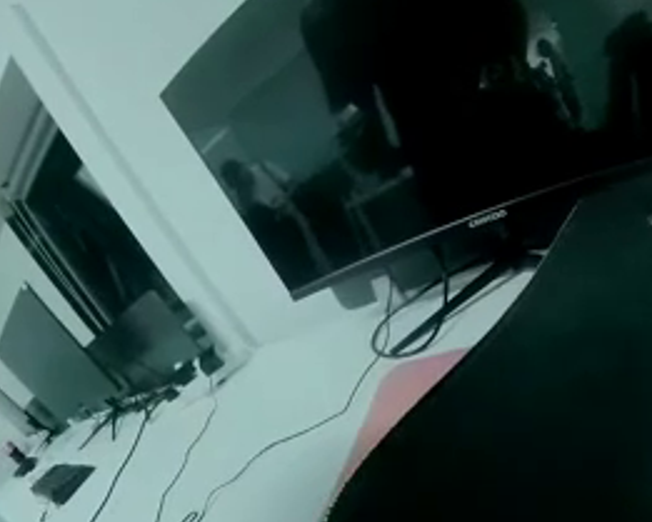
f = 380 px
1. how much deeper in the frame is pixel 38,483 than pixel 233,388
14.6 cm
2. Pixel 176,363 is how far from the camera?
98.0 cm
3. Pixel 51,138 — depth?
121.8 cm
